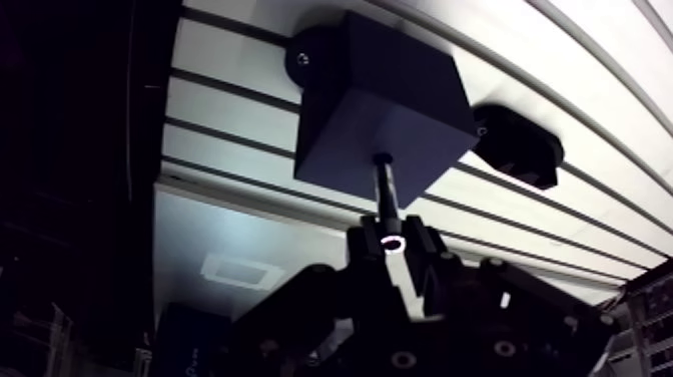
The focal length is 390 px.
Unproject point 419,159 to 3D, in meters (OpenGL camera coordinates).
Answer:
(0.051, 0.017, -0.199)

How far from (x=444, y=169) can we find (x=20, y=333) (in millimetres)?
3829

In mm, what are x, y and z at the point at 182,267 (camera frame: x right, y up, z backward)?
(-186, -100, -485)

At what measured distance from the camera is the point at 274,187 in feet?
1.162

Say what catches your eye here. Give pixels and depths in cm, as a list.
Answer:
- slotted table [235, 109]: 27.0 cm
- low black fixture [516, 145]: 25.7 cm
- block [377, 99]: 16.6 cm

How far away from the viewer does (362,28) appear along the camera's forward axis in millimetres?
194

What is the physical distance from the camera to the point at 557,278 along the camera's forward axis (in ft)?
1.652

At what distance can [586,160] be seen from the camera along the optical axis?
11.45 inches

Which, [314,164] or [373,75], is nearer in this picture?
[373,75]

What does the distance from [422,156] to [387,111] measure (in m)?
0.038

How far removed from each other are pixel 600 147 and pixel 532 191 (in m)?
0.083

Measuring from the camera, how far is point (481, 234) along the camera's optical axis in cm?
40.6

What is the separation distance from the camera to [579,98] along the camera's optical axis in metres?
0.234

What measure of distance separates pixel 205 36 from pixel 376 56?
109 mm

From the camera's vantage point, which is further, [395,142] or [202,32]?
[202,32]

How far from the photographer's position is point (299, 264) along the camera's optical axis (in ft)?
1.502

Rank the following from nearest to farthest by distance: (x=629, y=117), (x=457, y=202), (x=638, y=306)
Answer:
(x=629, y=117), (x=457, y=202), (x=638, y=306)

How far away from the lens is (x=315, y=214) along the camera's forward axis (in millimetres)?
382
